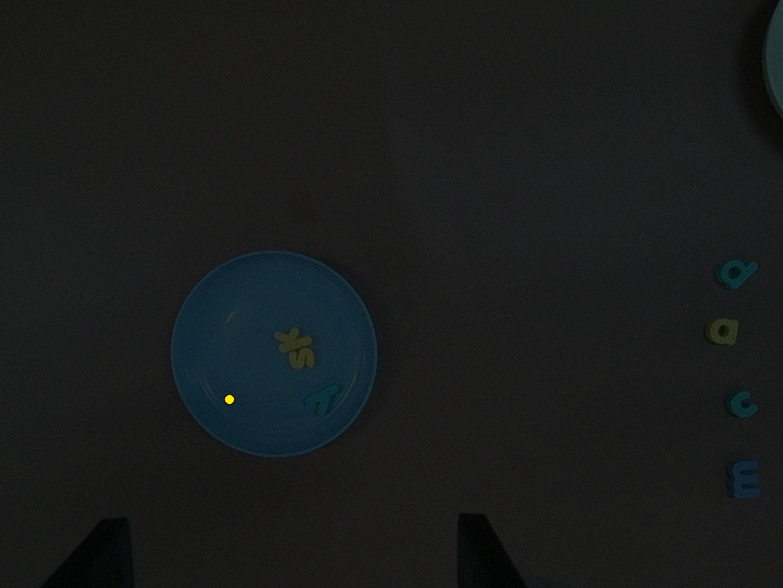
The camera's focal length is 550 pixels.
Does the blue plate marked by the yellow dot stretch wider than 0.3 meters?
no
